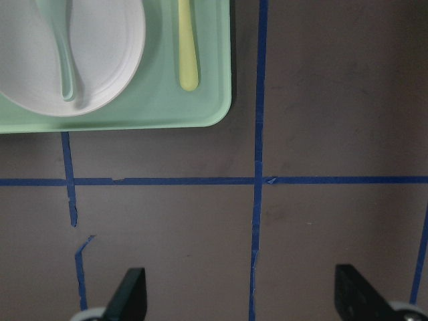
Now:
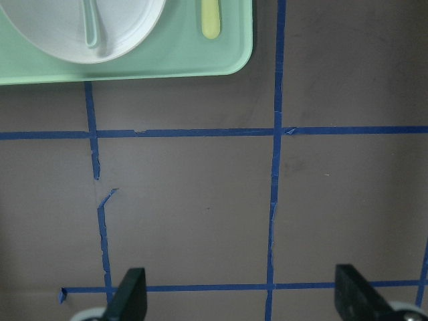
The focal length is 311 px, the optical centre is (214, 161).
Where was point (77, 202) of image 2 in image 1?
[55, 248]
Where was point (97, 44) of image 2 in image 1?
[73, 96]
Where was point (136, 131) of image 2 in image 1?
[113, 179]
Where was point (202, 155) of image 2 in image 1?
[181, 204]
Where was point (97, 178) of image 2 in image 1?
[74, 225]
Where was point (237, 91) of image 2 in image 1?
[217, 142]
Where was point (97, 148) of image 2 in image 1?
[75, 195]
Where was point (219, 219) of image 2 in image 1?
[199, 266]
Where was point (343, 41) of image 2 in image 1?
[324, 93]
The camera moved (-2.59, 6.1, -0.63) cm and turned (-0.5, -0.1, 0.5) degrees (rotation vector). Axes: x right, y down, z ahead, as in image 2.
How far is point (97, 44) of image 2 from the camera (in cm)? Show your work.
In image 1: (73, 96)
Lens distortion: small
Corrected for the turn = (73, 96) rotated by (0.5, 0.1, -0.5) degrees = (73, 94)
Shift in y = 94 - 44 = 50 px
Pixels from centre = 94 - 161 = -67 px
Depth = (focal length * move down - pixels from centre * move ahead) / shift = (311 * 6.1 - (-67) * (-0.63)) / 50 = (1897.1 - 42.21) / 50 = 1854.89 / 50 = 37.1 cm
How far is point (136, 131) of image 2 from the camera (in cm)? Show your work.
In image 1: (113, 179)
Lens distortion: small
Corrected for the turn = (113, 179) rotated by (0.5, 0.1, -0.5) degrees = (114, 177)
Shift in y = 177 - 131 = 46 px
Pixels from centre = 177 - 161 = 16 px
Depth = (focal length * move down - pixels from centre * move ahead) / shift = (311 * 6.1 - 16 * (-0.63)) / 46 = (1897.1 - (-10.08)) / 46 = 1907.18 / 46 = 41.5 cm
